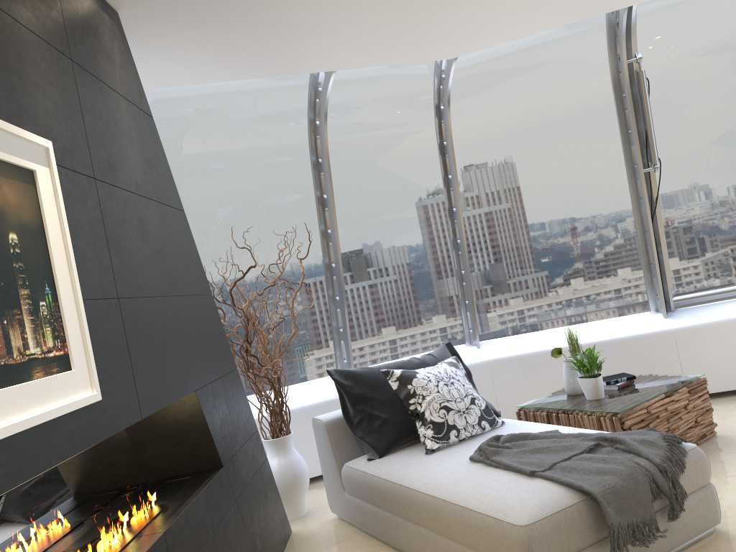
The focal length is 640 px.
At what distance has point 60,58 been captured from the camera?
219cm

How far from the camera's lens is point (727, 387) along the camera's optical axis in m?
5.19

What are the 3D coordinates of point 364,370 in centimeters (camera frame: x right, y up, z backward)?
(-3, -61, -412)

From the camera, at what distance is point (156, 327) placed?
256 cm

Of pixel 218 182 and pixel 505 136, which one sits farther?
pixel 505 136

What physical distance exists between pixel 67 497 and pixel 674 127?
5.13 m

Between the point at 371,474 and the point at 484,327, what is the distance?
2803 millimetres

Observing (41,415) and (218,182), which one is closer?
(41,415)

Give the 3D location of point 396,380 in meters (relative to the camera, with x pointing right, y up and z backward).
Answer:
(0.17, -0.64, -3.92)

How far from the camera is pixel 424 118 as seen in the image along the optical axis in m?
5.56

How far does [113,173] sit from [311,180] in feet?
9.79

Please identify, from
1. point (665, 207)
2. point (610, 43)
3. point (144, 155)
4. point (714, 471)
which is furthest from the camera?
point (665, 207)

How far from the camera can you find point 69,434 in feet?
5.77

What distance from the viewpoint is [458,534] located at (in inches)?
114

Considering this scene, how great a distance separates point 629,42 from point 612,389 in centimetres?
268

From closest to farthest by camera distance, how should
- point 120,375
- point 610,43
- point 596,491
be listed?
point 120,375 → point 596,491 → point 610,43

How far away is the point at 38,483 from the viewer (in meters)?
2.20

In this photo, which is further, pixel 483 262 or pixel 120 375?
pixel 483 262

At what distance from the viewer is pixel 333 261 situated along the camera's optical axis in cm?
550

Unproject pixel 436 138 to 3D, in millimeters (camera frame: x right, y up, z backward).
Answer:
(610, 1223, -5665)

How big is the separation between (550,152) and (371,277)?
1912 millimetres

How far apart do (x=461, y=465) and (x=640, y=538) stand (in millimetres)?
939

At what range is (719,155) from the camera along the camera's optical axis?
530cm
